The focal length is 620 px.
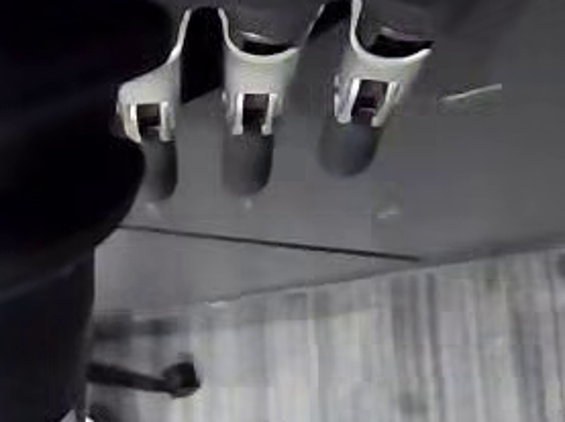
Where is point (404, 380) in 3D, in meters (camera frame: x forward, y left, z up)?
(0.774, -0.148, -0.208)

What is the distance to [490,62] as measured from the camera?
0.364ft

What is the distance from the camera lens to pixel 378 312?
817 mm

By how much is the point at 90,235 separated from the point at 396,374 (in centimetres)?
77.6

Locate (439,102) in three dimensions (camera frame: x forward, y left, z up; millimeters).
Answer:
(125, -28, 19)

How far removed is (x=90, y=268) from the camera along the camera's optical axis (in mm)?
59

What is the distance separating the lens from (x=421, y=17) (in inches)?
2.85

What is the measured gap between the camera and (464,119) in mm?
118

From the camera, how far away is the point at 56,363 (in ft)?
0.19

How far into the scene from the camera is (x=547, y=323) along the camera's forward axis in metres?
0.69

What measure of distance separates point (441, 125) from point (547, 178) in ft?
0.11

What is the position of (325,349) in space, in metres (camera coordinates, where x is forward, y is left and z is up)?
(0.855, -0.059, -0.190)

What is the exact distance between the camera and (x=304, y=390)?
85.9cm

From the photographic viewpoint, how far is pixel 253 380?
0.92 m

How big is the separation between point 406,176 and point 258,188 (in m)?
0.06
